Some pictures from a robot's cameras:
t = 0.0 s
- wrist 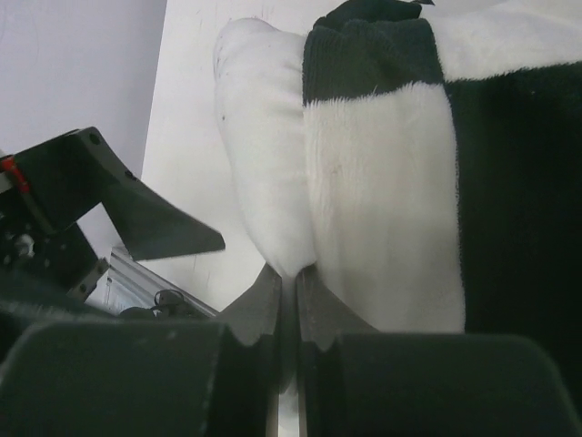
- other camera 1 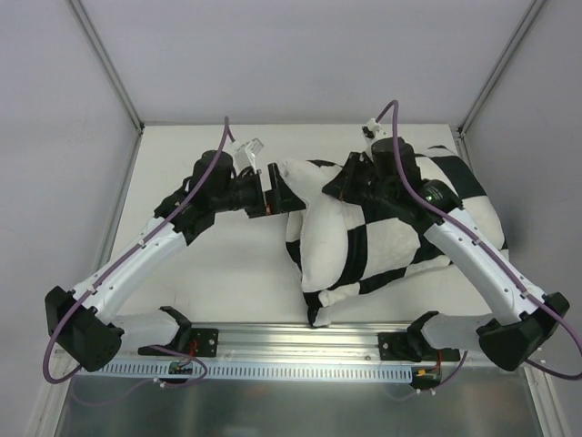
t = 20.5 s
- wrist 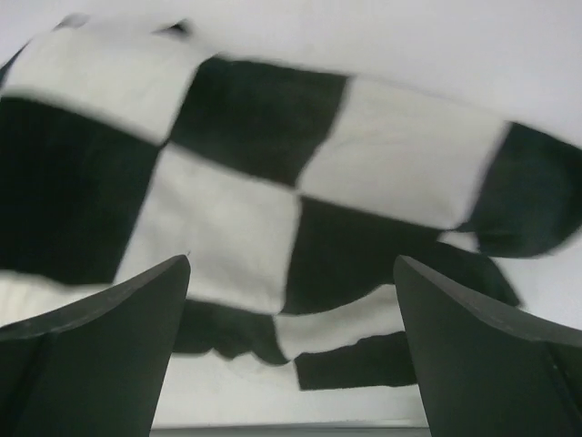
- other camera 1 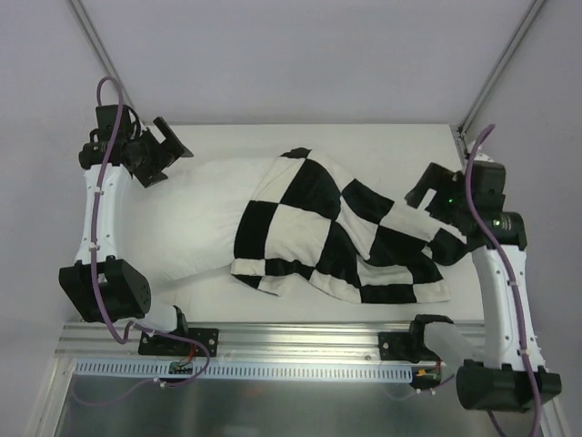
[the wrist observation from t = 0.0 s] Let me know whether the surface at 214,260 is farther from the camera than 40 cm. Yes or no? yes
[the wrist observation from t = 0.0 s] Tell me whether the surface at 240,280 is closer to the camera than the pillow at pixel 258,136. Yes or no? no
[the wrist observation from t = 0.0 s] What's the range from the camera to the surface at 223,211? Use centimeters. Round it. approx. 58 cm
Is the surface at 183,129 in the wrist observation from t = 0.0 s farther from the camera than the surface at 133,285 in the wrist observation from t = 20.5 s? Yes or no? yes
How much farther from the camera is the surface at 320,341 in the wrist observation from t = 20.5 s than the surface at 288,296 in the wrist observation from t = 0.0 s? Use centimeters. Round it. 26 cm
